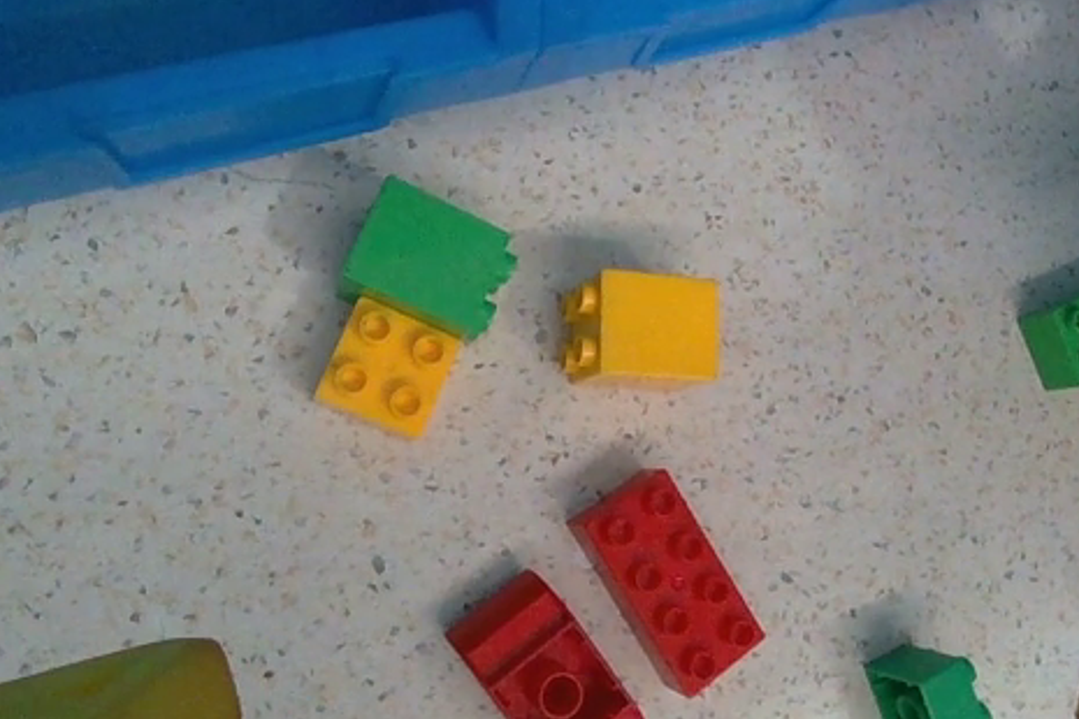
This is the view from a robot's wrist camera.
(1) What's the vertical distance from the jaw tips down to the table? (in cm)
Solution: 19.0
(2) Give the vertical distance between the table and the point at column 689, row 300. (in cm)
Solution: 3.2
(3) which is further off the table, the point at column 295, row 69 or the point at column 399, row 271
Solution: point at column 295, row 69
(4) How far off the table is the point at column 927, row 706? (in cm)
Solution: 2.3
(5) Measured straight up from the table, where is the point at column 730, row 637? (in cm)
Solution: 2.3
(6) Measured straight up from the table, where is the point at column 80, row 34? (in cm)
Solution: 0.0
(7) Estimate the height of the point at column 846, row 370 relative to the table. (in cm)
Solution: 0.0
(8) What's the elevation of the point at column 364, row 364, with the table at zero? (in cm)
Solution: 1.9
